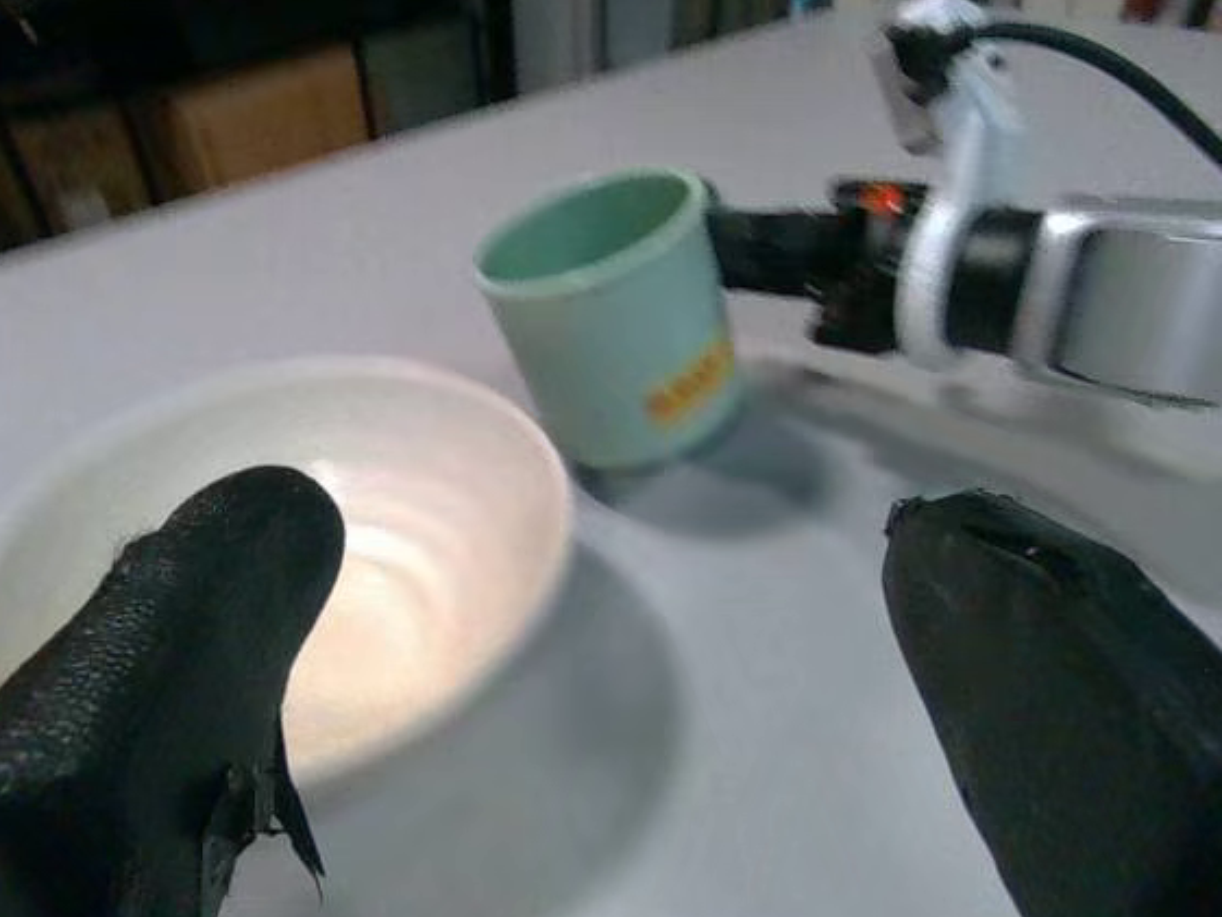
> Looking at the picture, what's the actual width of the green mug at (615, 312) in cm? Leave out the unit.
7.5
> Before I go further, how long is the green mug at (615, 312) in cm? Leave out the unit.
10.7
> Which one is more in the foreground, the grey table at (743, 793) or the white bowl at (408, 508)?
grey table
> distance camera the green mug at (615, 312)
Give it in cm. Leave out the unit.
28.2
